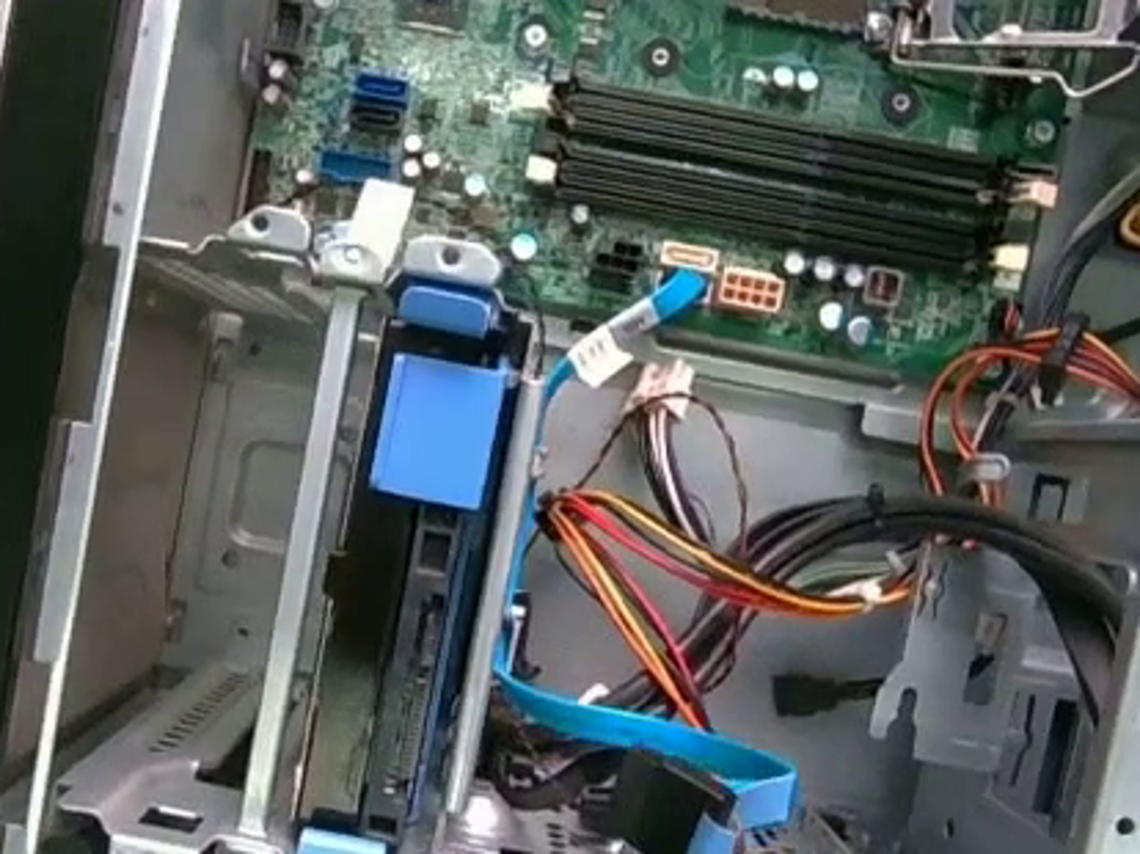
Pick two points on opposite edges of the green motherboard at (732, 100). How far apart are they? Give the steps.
Real span ≈ 24.4 cm
Edges: (262, 100), (1061, 100)
Apparent span = 1061 − 262 = 799 px
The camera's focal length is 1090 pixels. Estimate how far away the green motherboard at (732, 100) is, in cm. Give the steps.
Depth = focal length × real span ÷ apparent span = 1090 × 24.4 ÷ 799 = 33.3 cm
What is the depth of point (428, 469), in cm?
20.4
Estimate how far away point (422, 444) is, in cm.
20.4
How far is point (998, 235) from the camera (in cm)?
31.9
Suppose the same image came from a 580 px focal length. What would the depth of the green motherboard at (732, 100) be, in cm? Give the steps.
Depth = focal length × real span ÷ apparent span = 580 × 24.4 ÷ 799 = 17.7 cm
